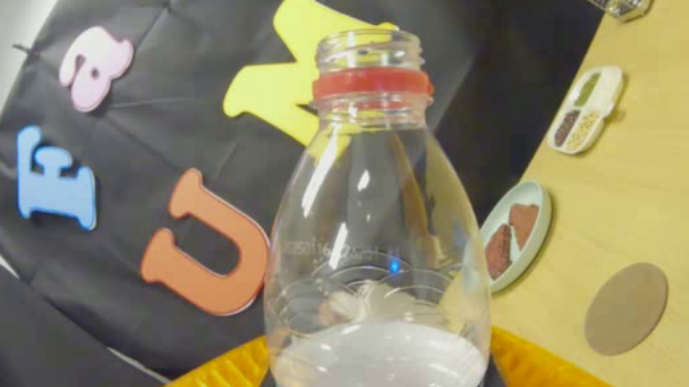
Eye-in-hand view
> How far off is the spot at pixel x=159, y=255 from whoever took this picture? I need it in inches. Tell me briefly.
Maybe 37.7 inches.
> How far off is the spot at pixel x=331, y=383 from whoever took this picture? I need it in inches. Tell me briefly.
Maybe 3.7 inches.
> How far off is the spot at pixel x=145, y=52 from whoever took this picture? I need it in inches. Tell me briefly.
Maybe 36.6 inches.
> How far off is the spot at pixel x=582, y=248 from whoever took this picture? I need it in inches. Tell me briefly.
Maybe 16.4 inches.
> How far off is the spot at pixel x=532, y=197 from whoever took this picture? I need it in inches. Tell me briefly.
Maybe 22.3 inches.
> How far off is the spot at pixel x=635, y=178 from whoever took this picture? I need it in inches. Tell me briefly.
Maybe 15.0 inches.
